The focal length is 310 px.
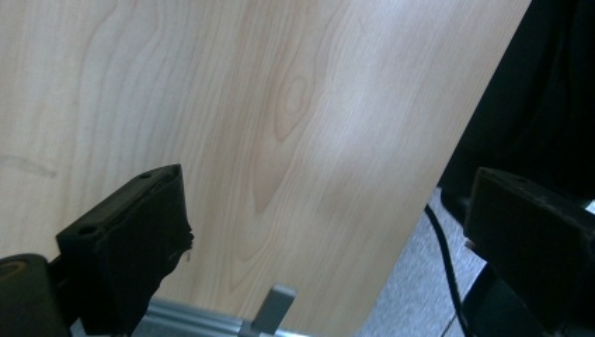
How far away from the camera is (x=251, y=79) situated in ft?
0.650

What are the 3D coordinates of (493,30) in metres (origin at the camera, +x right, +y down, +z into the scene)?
(0.129, -0.091, 0.199)

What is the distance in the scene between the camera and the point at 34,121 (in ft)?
0.647

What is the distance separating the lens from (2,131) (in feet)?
0.648

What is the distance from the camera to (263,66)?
0.643 ft

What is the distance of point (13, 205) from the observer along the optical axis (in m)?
0.213

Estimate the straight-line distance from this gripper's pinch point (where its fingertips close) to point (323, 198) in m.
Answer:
0.114

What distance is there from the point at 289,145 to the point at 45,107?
16.0 centimetres

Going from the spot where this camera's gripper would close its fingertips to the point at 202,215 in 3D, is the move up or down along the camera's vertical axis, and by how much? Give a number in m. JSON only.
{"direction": "down", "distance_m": 0.027}

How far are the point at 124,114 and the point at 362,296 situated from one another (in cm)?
22.9

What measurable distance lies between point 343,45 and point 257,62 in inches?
2.20

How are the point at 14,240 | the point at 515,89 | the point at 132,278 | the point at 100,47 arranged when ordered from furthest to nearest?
1. the point at 515,89
2. the point at 14,240
3. the point at 100,47
4. the point at 132,278

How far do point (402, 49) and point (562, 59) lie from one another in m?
0.150

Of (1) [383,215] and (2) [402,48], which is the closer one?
(2) [402,48]

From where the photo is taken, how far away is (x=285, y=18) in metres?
0.189

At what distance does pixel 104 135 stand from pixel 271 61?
122 mm

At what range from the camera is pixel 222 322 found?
251 millimetres

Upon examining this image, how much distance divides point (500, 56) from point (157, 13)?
0.224m

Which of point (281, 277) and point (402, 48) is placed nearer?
point (402, 48)

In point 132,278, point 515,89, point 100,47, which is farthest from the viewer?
point 515,89

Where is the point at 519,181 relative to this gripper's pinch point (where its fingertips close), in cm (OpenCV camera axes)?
(5.0, -0.4, -3.3)

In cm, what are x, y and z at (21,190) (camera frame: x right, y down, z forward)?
(-19.2, 1.5, 21.0)

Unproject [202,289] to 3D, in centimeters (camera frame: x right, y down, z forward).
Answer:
(-7.6, 9.6, 24.2)

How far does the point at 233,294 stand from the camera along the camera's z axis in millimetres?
245

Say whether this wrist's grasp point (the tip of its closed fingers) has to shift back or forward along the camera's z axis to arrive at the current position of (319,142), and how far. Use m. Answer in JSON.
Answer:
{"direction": "forward", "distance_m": 0.100}

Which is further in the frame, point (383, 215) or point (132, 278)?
point (383, 215)

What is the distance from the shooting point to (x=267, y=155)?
0.701ft
